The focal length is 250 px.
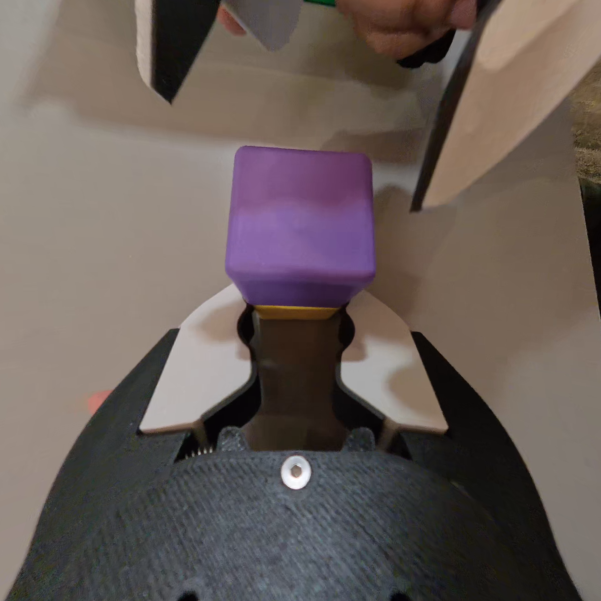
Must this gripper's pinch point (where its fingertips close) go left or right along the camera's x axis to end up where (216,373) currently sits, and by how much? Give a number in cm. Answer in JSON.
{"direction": "left", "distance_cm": 2.3}

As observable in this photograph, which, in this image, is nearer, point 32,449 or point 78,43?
point 32,449

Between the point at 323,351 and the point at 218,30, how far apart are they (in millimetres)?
248

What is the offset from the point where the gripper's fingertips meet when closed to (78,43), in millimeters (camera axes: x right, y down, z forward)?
(-156, -173, 35)

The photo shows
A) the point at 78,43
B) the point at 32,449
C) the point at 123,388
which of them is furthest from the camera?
the point at 78,43

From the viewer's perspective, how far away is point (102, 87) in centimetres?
17.3

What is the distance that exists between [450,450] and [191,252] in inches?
6.00

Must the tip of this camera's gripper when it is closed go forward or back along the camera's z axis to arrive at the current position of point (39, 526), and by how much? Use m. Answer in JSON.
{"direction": "back", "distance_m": 0.098}

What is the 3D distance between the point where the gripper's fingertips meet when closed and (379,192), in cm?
8.7

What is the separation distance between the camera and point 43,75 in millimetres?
172

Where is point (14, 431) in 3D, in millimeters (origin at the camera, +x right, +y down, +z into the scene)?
(-145, 66, 127)

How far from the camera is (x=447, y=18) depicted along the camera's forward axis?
3.91 inches

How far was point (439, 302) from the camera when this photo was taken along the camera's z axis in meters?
0.156

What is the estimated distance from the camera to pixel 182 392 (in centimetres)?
6.9

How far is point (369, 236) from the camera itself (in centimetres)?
6.9

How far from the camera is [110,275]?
0.482ft

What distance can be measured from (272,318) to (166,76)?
10.9cm

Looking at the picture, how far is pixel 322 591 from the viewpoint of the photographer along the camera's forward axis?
37 millimetres

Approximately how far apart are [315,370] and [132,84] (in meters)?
0.229

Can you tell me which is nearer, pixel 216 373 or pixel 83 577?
pixel 83 577

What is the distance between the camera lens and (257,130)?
0.174 metres

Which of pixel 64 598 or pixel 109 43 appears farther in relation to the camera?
pixel 109 43

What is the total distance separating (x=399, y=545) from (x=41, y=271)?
0.665 ft

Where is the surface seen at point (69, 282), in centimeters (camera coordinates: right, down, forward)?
(-13.3, -1.1, 14.5)

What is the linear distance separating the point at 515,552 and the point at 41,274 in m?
0.219

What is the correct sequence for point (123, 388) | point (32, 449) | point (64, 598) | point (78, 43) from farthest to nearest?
point (78, 43) > point (32, 449) > point (123, 388) > point (64, 598)

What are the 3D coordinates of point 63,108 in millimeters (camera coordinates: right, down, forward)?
(-157, -127, 168)
